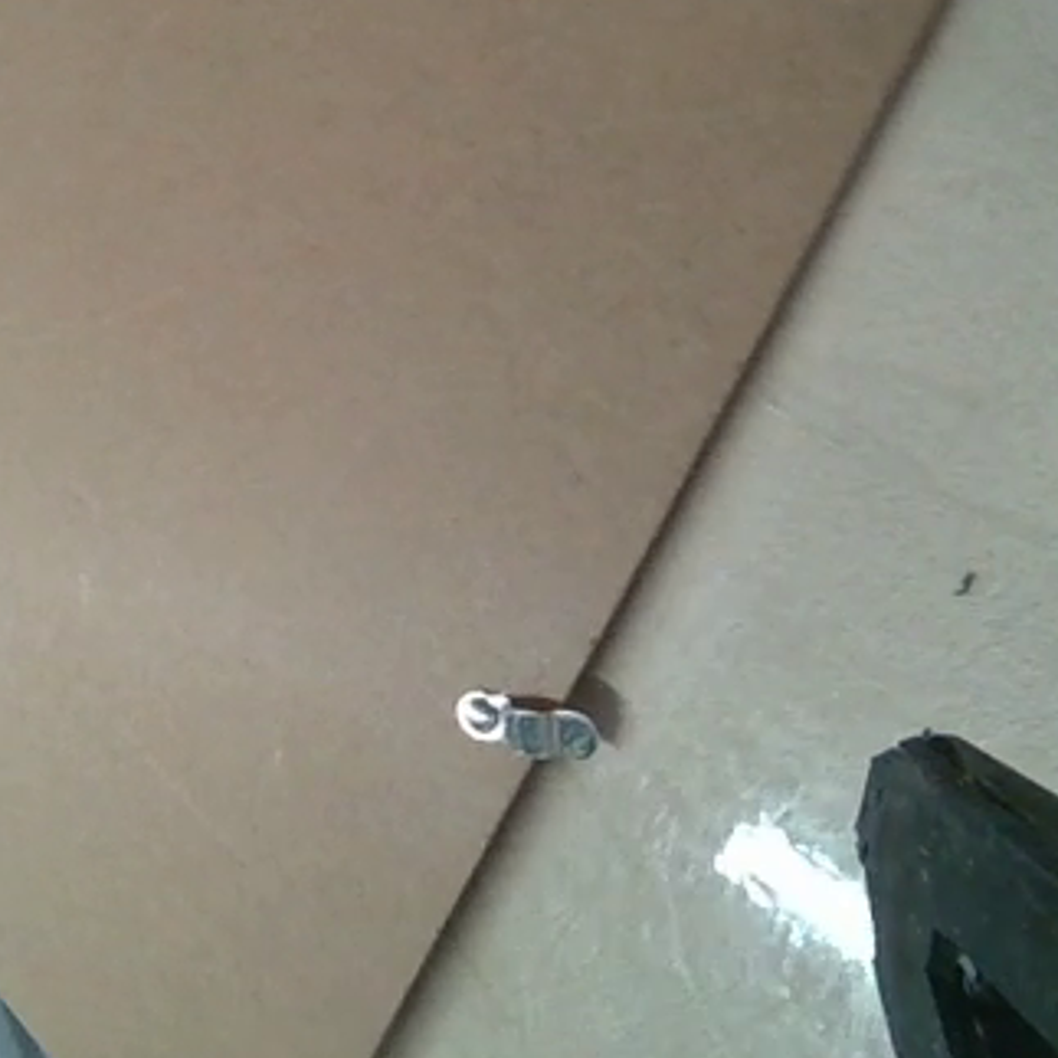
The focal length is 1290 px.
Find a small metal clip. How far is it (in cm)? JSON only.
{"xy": [532, 725], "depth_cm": 20.3}
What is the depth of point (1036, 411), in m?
0.140
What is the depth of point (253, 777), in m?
0.242
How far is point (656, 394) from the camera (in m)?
0.187
